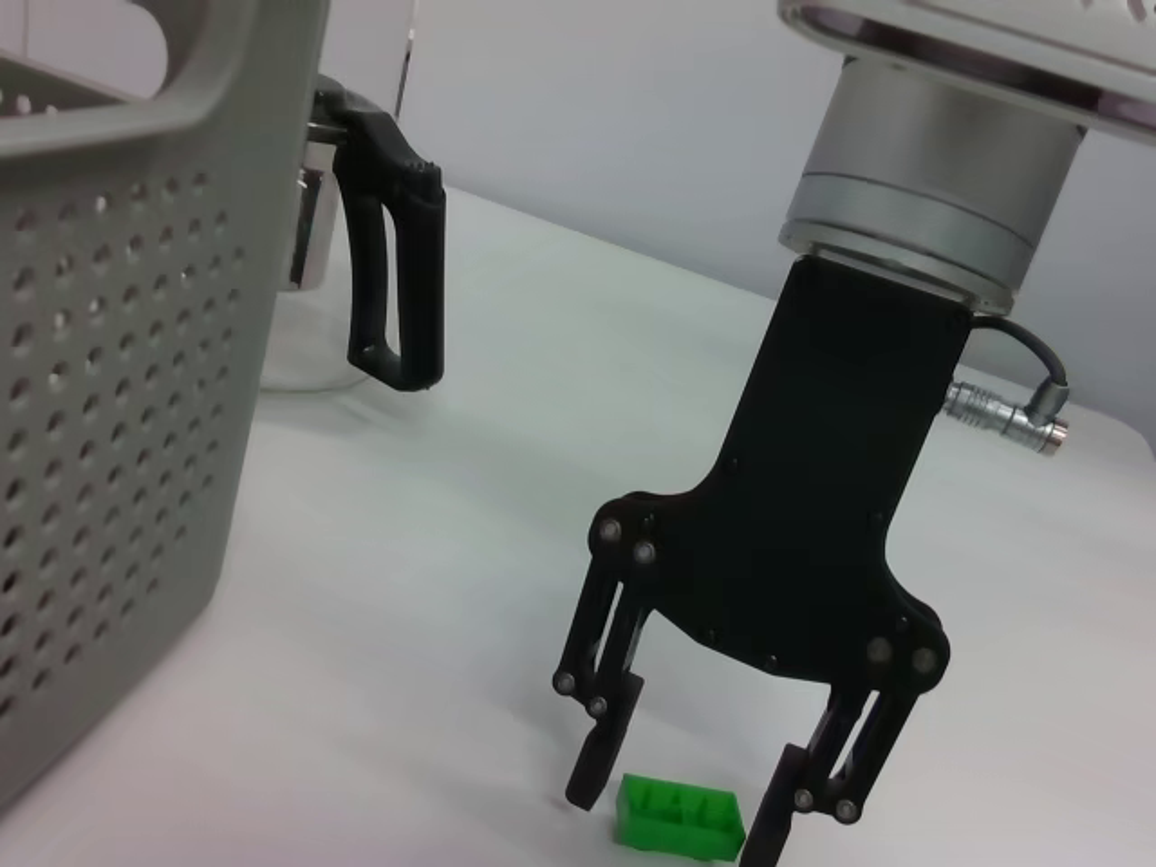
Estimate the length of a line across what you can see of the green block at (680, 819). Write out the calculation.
Actual size ≈ 3.3 cm
Endpoints: (616, 808), (742, 831)
Size in the image = √((742 - 616)² + (831 - 808)²) = 128 px
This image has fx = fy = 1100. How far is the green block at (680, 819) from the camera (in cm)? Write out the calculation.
Distance = focal length · actual size / size in the image = 1100 · 3.3 / 128 = 28.4 cm
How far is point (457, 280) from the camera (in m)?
0.668
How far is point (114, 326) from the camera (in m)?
0.214
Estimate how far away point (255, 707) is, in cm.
30.0
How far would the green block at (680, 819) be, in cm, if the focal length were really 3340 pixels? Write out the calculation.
Distance = focal length · actual size / size in the image = 3340 · 3.3 / 128 = 86.1 cm
